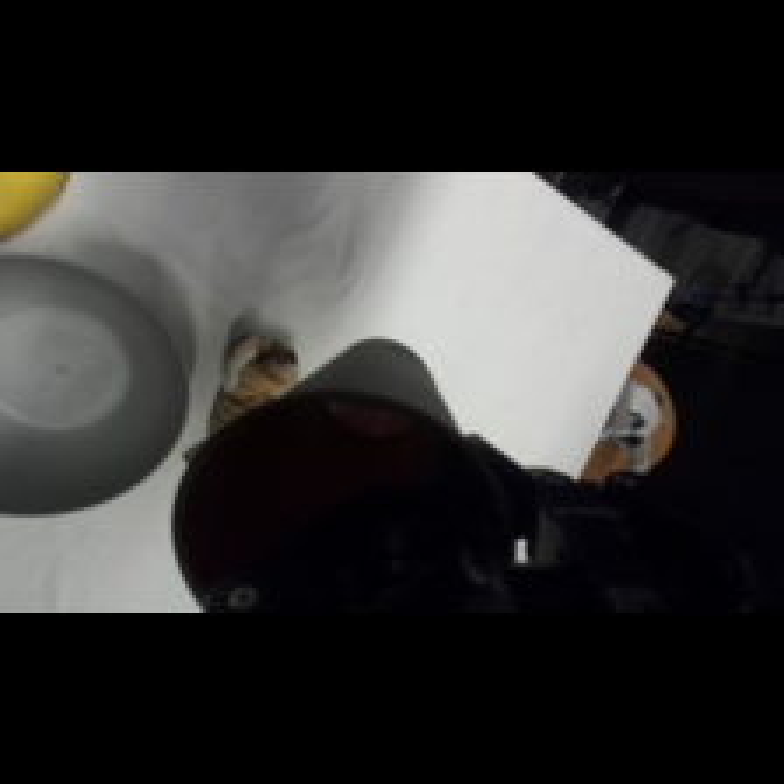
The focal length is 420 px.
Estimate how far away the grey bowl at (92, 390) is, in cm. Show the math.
Real span ≈ 16.1 cm
Opposite edges: (94, 278), (94, 505)
Span in pixels = 505 - 278 = 227 px
Distance from the camera = focal length * real span / span in pixels = 420 * 16.1 / 227 = 29.8 cm
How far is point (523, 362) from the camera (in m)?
0.531
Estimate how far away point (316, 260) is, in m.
0.379
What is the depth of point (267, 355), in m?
0.341
